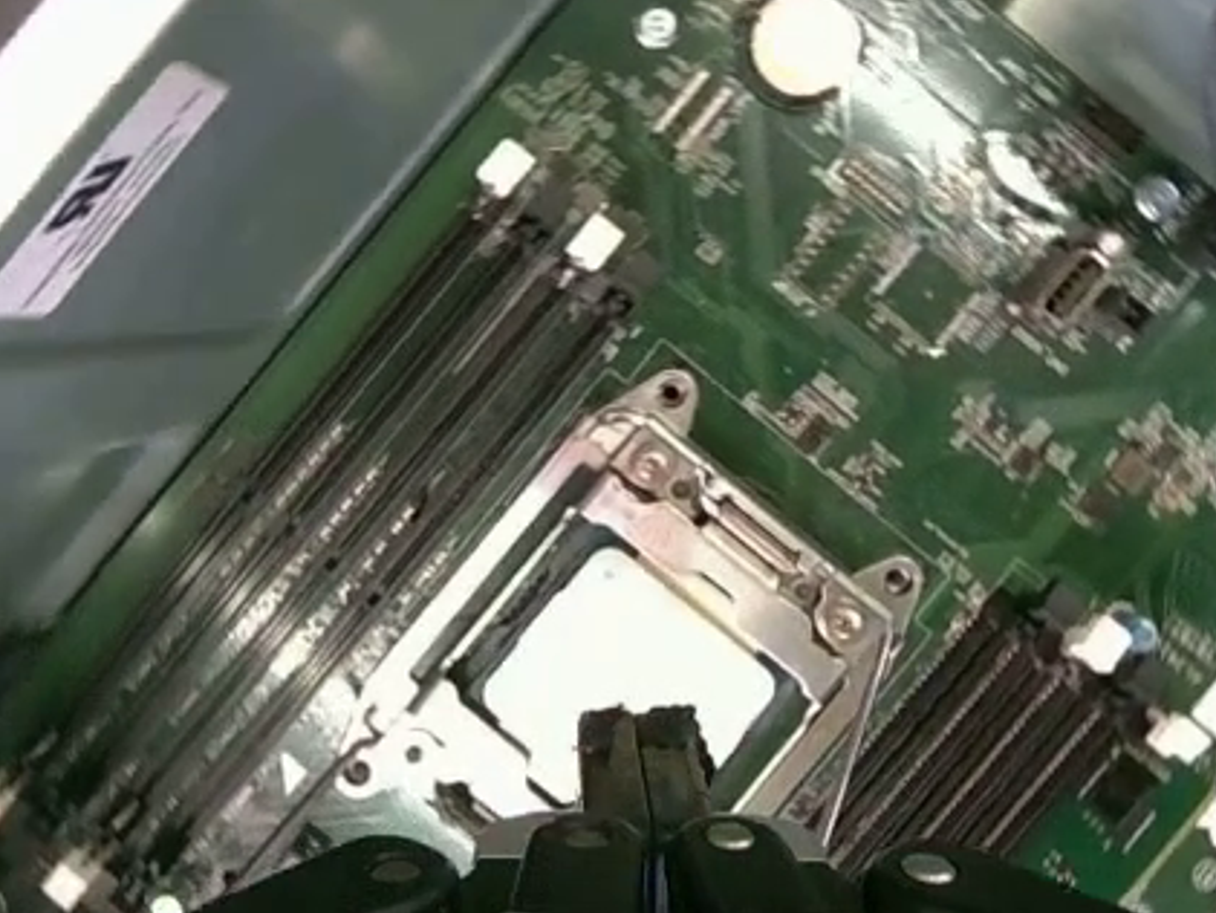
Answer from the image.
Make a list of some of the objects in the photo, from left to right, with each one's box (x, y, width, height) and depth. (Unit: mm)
1. black RAM slot: [52, 220, 494, 583]; 217 mm
2. black RAM slot: [110, 266, 447, 557]; 217 mm
3. black RAM slot: [153, 295, 474, 575]; 216 mm
4. black RAM slot: [832, 592, 309, 281]; 213 mm

